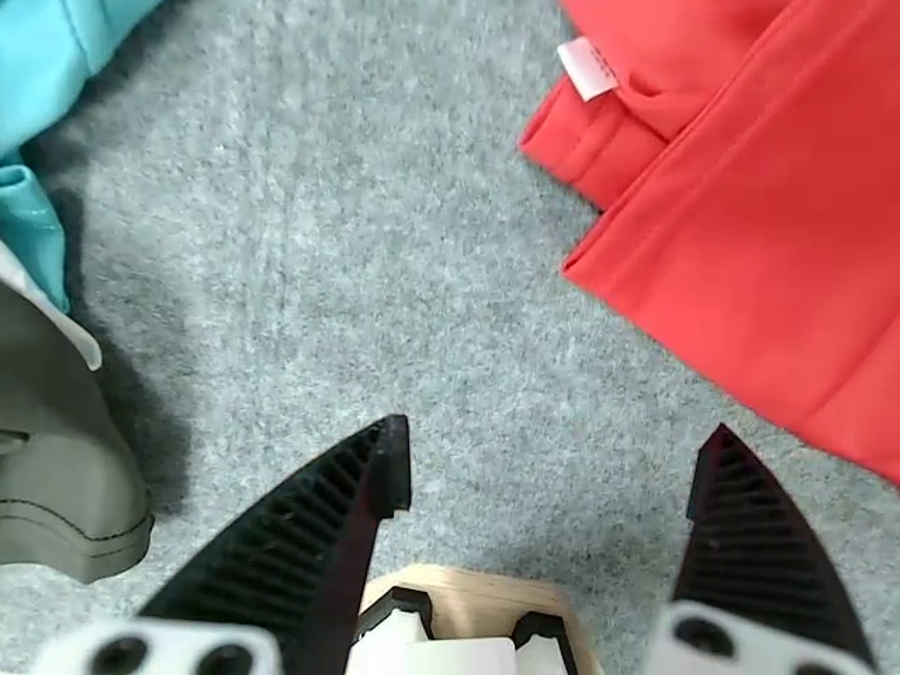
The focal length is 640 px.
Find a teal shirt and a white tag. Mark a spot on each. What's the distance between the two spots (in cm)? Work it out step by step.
Teal shirt: at (55, 55), depth ≈ 15.1 cm
White tag: at (588, 68), depth ≈ 16.7 cm
Difference across the image ≈ 12.9 cm
Depth difference = 16.7 − 15.1 = 1.6 cm
Total distance = √(difference across the image² + depth difference²) = √(12.9² + 1.6²) = 13.0 cm
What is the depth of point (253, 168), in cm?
18.6
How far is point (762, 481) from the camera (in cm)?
10.3
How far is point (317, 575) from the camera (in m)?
0.09
